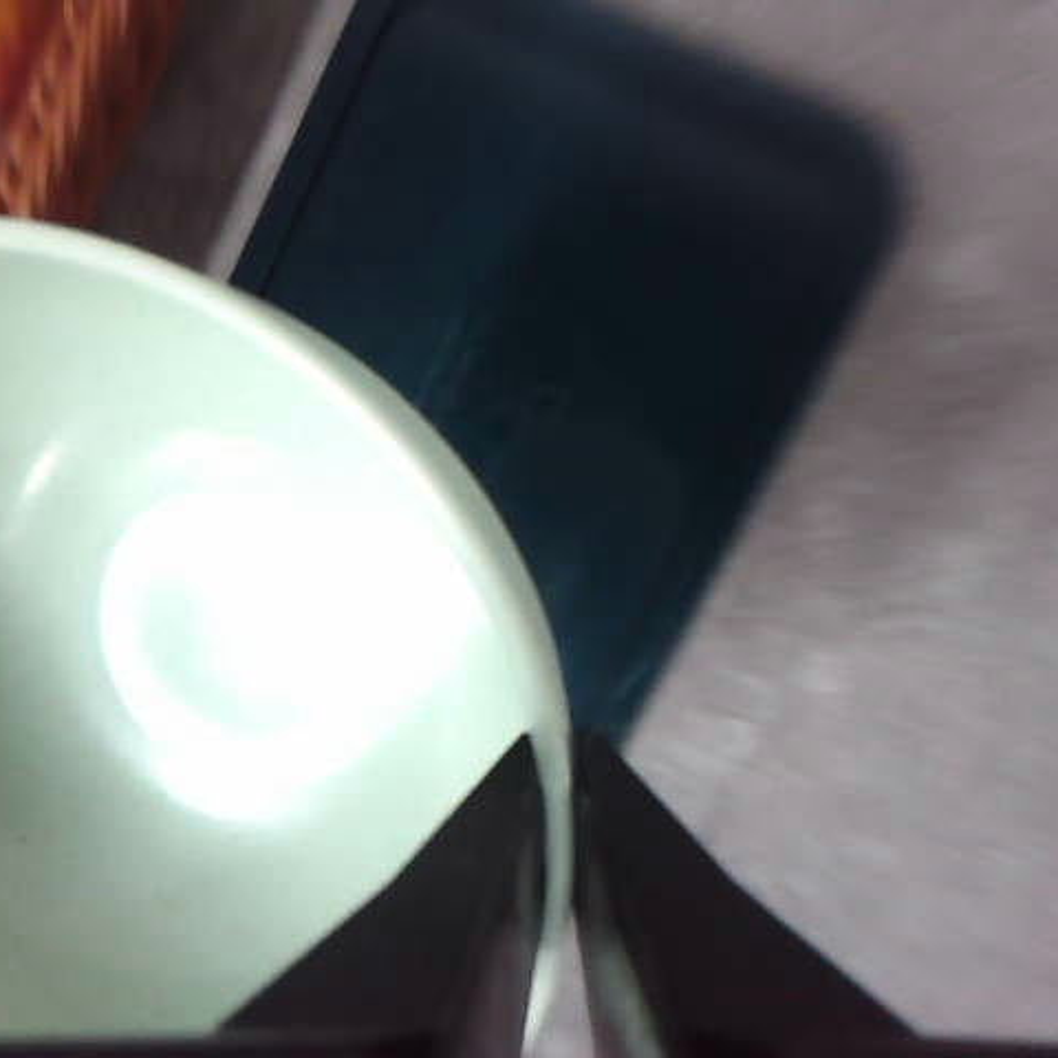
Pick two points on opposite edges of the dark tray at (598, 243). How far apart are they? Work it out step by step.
True size ≈ 15.8 cm
Edge pixels: (272, 195), (774, 453)
Size in the image = √((774 - 272)² + (453 - 195)²) = 564 px
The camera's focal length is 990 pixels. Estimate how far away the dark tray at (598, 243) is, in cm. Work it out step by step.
Depth = focal length · true size / size in the image = 990 · 15.8 / 564 = 27.7 cm
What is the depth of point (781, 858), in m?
0.270
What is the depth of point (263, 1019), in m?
0.069
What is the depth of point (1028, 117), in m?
0.251
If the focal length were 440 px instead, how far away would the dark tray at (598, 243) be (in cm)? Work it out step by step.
Depth = focal length · true size / size in the image = 440 · 15.8 / 564 = 12.3 cm
